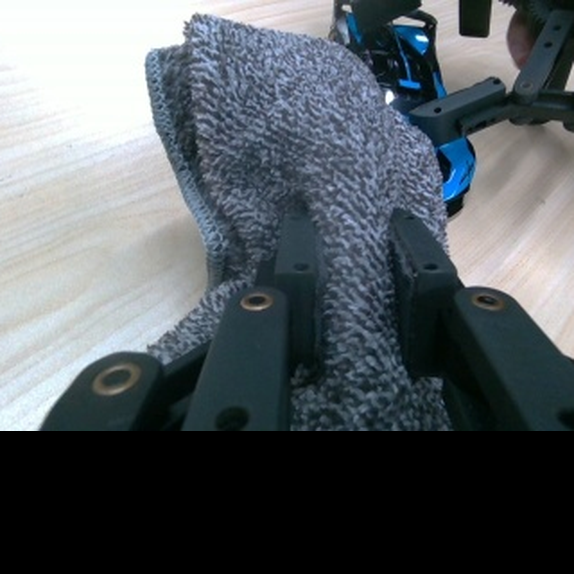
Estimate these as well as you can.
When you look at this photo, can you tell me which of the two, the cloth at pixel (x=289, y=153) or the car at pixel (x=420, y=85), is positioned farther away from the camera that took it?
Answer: car
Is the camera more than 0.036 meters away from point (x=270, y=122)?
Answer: yes
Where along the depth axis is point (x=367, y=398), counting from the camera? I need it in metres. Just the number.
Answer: 0.067
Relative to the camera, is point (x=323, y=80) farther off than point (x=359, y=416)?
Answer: yes
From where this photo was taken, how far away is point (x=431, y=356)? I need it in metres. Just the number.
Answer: 0.069
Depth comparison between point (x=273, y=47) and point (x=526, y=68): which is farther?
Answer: point (x=526, y=68)
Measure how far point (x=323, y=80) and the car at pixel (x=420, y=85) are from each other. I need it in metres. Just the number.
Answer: 0.127
